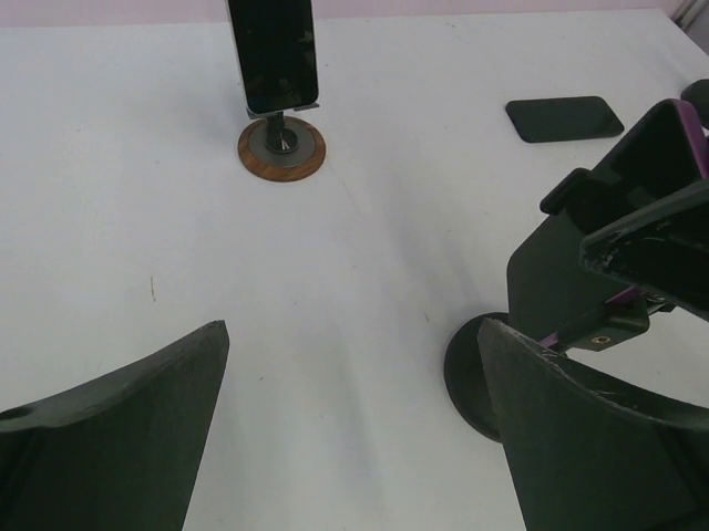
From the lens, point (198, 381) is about 120 mm away.
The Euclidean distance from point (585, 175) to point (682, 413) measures 186 mm.
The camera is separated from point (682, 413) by 67 mm.
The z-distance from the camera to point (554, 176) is 497 mm.
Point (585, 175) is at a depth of 225 mm.
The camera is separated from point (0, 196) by 391 mm.
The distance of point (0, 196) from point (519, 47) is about 653 mm.
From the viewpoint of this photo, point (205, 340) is 125 mm away.
